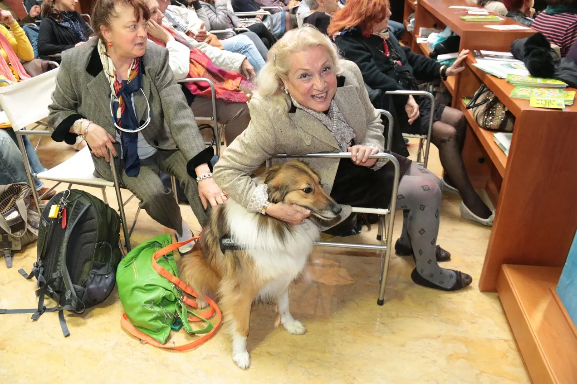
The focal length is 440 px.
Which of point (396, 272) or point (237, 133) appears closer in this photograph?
point (396, 272)

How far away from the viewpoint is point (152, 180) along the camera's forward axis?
2.21 m

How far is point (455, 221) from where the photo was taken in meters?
2.78

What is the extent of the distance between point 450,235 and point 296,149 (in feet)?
4.39

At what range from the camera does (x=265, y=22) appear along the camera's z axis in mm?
5320

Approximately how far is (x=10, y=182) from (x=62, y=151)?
1255 millimetres

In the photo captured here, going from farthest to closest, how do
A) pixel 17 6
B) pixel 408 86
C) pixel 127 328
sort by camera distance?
pixel 17 6
pixel 408 86
pixel 127 328

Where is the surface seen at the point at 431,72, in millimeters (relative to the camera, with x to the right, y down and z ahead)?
(976, -819, 3010)

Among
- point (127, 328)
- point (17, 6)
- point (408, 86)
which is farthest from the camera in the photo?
point (17, 6)

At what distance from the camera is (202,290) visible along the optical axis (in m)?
2.03

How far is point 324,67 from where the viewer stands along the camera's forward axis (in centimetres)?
167

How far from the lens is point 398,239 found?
8.20 feet

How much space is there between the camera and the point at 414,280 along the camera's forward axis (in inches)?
88.4

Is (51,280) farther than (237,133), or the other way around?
(237,133)

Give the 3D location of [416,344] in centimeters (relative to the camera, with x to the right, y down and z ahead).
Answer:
(55, 66, 189)

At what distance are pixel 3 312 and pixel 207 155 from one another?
122 cm

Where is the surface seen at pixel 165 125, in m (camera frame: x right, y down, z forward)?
(-0.62, -0.34, 2.22)

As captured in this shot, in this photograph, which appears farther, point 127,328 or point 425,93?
point 425,93

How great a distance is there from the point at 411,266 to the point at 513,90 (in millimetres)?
1016

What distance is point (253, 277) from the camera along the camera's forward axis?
1709mm

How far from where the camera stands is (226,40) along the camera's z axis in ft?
11.9

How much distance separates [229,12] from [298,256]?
3875 millimetres

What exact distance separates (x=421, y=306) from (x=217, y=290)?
38.0 inches
